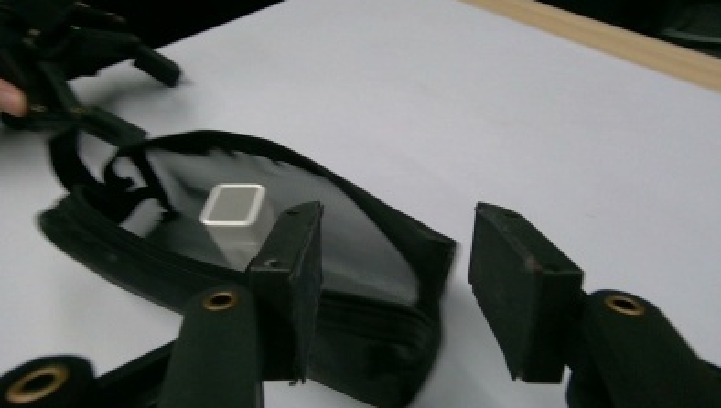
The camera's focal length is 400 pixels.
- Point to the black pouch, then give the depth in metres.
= (365,332), 0.13 meters
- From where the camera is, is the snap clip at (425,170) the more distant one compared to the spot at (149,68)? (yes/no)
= can't see any snap clip
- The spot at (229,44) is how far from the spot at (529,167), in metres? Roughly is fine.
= 0.33
